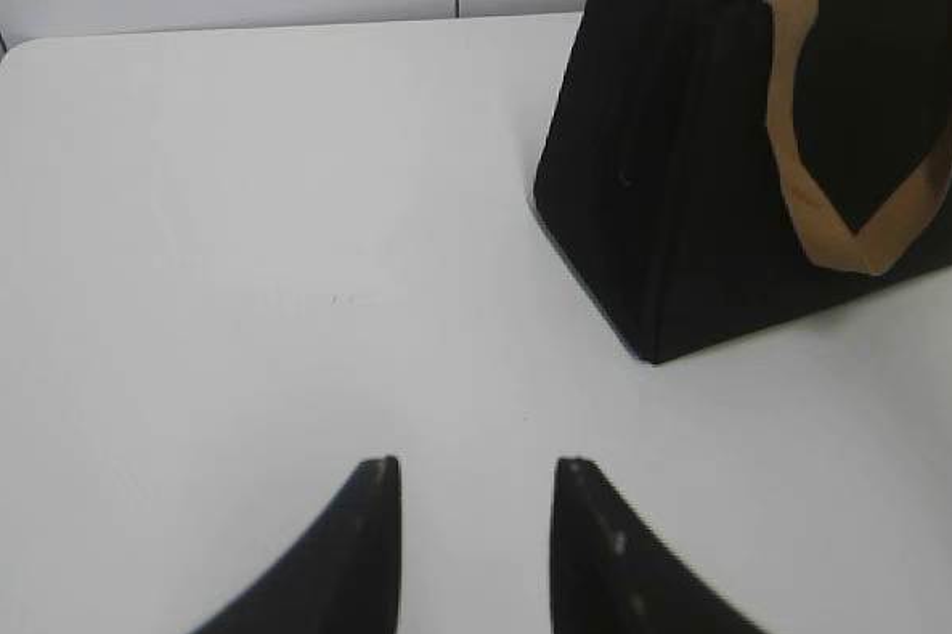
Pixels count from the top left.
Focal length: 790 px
The side of the gripper that the bag @ (756, 164) is on is the right.
